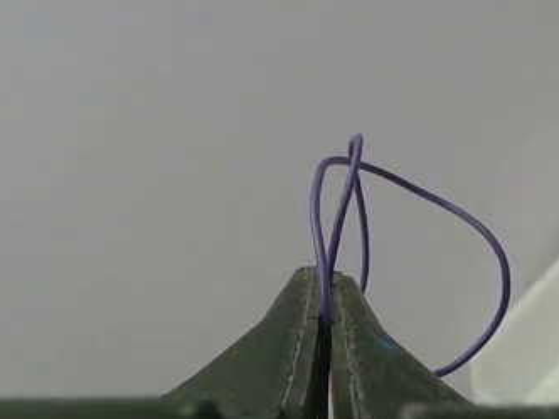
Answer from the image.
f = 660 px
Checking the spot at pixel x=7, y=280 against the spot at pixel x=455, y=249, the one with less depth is the spot at pixel x=7, y=280.
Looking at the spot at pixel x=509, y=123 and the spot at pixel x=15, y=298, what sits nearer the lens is the spot at pixel x=15, y=298.
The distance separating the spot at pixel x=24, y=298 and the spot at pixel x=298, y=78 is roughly 31.9 cm.
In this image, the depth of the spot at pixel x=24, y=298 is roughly 59.4 cm.
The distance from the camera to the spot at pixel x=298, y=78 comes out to 63.9 cm.
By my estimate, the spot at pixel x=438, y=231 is 69.2 cm from the camera.
